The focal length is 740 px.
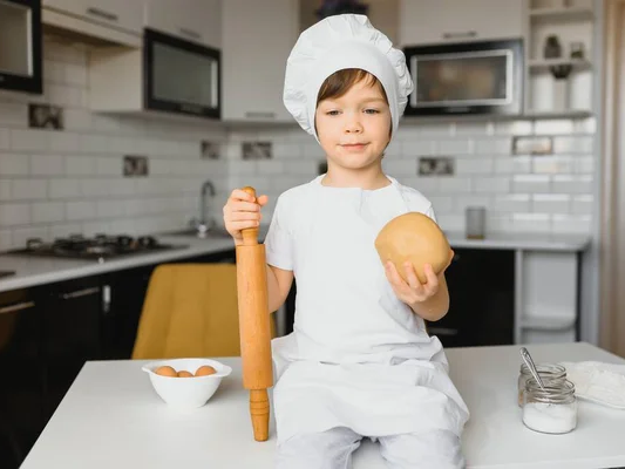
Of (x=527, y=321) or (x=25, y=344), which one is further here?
(x=527, y=321)

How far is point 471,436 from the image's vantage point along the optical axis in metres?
1.17

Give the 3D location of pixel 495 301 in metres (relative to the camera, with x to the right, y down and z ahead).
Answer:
(0.95, 0.35, 3.87)

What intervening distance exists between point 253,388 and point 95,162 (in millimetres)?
2663

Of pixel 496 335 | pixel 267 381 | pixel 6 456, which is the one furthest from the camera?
pixel 496 335

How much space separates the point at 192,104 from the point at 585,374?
2822 millimetres

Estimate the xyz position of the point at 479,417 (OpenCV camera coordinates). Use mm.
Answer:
(282, 311, 1260)

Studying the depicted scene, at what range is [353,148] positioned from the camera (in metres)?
1.22

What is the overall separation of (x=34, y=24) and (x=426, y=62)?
7.03 feet

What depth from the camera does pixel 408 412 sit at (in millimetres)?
1064

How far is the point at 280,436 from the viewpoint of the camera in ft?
3.48

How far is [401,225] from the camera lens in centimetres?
106

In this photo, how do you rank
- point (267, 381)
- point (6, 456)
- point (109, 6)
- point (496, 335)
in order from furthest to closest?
point (496, 335), point (109, 6), point (6, 456), point (267, 381)

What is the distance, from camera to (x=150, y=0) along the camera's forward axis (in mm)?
3427

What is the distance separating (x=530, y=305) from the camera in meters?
4.22

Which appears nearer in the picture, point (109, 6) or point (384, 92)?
point (384, 92)

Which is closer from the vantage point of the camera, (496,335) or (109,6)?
(109,6)

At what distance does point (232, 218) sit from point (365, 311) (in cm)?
26

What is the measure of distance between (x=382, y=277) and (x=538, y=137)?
3.36m

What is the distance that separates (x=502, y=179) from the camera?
4.34 metres

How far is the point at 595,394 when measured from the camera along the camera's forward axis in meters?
1.35

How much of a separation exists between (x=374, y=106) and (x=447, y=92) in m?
2.93

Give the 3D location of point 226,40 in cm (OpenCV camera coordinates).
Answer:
(-48, -110, 420)
